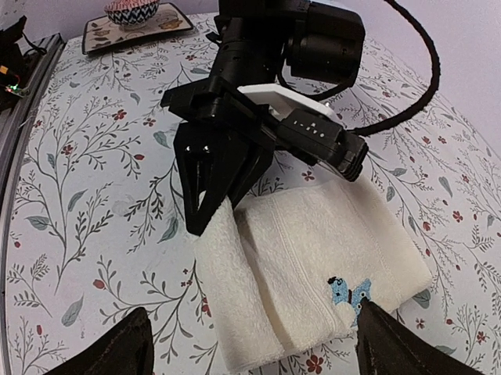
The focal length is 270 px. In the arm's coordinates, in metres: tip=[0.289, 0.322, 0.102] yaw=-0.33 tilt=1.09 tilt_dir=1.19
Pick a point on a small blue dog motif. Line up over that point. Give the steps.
Small blue dog motif: pixel (341, 294)
Going straight down, the gripper lands at: (245, 334)
Error right in the image ≈ 0.074 m
Error up in the image ≈ 0.028 m
Image right, in the arm's axes = (cos(yaw), sin(yaw)) = (cos(-0.33), sin(-0.33)) = (0.946, -0.324)
Image up, in the arm's axes = (-sin(yaw), cos(yaw)) = (0.324, 0.946)
Move = error right × image right + error up × image up = 0.074 × (0.946, -0.324) + 0.028 × (0.324, 0.946) = (0.079, 0.003) m
Goal = tip + move = (0.289, 0.322) + (0.079, 0.003) = (0.368, 0.325) m
Length of the move = √(0.079² + 0.003²) = 0.079 m
Lined up before the move (within 0.02 m)? 0.079 ≥ 0.02, so no
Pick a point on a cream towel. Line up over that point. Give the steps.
Cream towel: pixel (290, 263)
Going straight down, the gripper lands at: (245, 334)
Error right in the image ≈ 0.035 m
Error up in the image ≈ 0.054 m
Image right, in the arm's axes = (cos(yaw), sin(yaw)) = (cos(-0.33), sin(-0.33)) = (0.946, -0.324)
Image up, in the arm's axes = (-sin(yaw), cos(yaw)) = (0.324, 0.946)
Move = error right × image right + error up × image up = 0.035 × (0.946, -0.324) + 0.054 × (0.324, 0.946) = (0.051, 0.040) m
Goal = tip + move = (0.289, 0.322) + (0.051, 0.040) = (0.340, 0.362) m
Length of the move = √(0.051² + 0.040²) = 0.065 m
Lined up before the move (within 0.02 m)? 0.065 ≥ 0.02, so no
